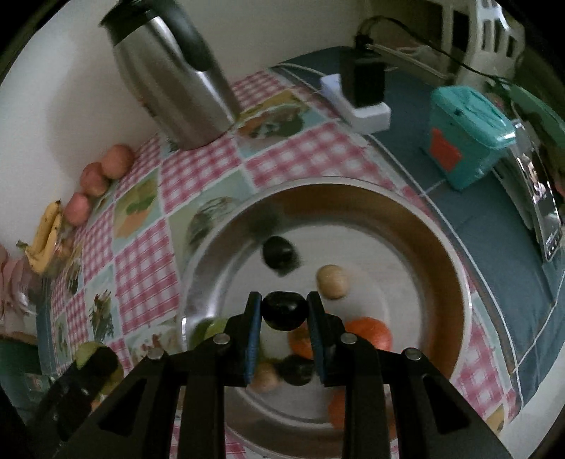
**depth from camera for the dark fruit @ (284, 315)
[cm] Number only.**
11.0

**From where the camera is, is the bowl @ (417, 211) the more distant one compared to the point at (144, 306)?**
no

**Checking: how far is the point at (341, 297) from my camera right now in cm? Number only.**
16.8

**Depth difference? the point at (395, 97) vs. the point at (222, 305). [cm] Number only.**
4.4

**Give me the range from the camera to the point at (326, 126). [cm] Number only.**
23.3

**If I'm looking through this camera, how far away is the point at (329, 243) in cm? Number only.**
18.4

